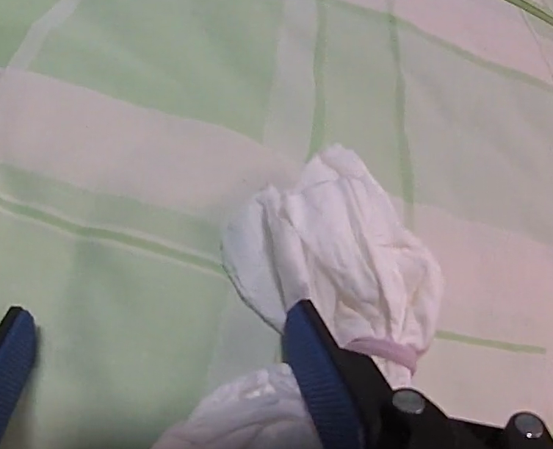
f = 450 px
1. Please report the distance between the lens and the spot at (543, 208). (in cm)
20.0 centimeters
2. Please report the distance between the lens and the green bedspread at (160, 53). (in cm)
17.2 centimeters
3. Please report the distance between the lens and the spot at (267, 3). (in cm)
20.9 centimeters
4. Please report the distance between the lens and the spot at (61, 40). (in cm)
16.0 centimeters
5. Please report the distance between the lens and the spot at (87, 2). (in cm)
17.5 centimeters
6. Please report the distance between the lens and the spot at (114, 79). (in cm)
15.8 centimeters
